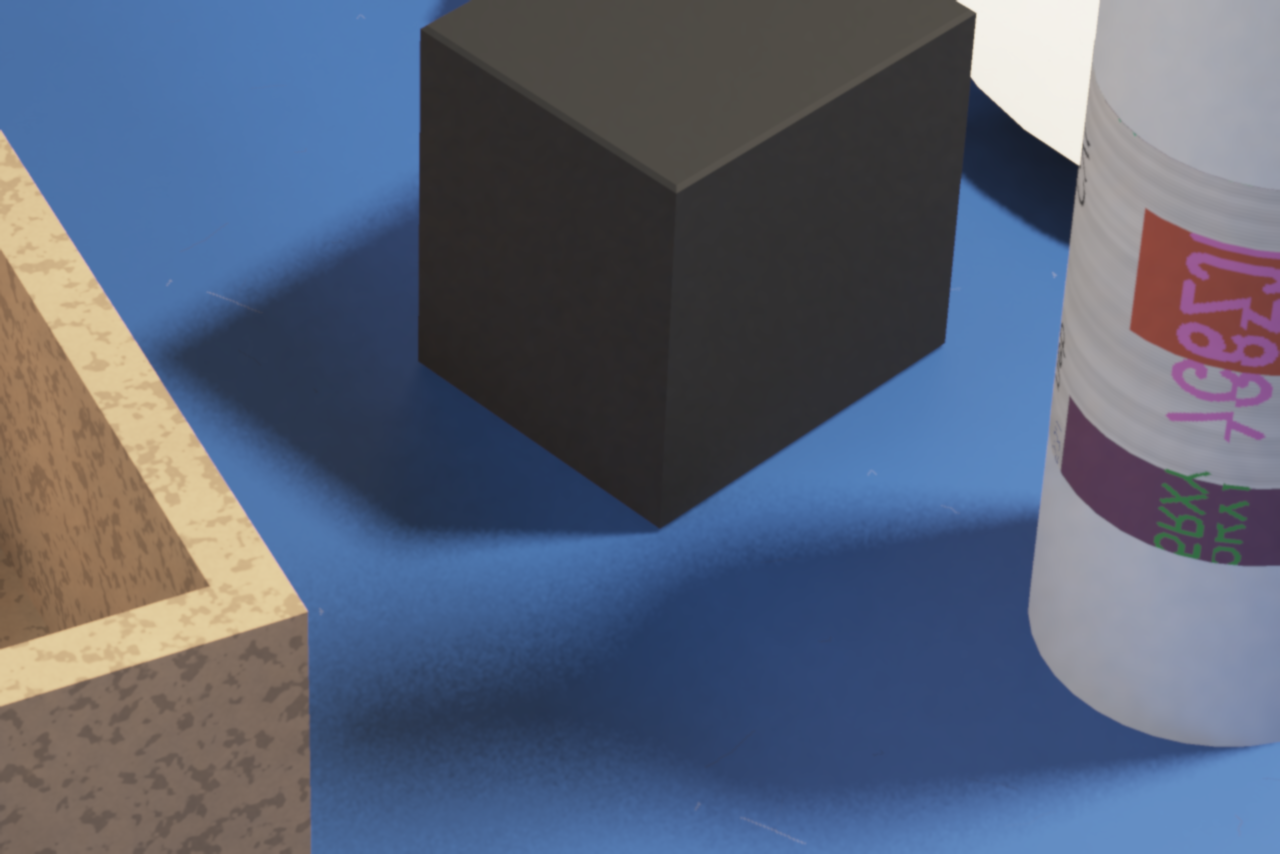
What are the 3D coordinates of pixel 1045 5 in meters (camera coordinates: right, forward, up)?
(0.077, 0.943, 0.080)

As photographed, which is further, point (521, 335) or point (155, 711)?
point (521, 335)

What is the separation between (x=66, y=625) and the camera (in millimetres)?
802

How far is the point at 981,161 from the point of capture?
922 millimetres

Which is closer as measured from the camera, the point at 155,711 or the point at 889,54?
the point at 155,711

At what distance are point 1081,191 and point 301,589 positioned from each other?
153 mm

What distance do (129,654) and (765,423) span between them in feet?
0.571

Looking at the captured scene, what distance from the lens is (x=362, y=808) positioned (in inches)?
31.10

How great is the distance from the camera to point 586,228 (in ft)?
2.677

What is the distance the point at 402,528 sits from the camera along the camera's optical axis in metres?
0.840

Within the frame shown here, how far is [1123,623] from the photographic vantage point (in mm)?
797

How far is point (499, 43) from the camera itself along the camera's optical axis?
821 mm

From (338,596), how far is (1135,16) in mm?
180

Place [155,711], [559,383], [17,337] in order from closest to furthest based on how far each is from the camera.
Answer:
1. [155,711]
2. [17,337]
3. [559,383]

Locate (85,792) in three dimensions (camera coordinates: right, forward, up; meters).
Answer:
(-0.080, 0.717, -0.053)

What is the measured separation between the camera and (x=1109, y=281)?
2.498 feet

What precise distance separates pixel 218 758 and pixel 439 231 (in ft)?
0.493
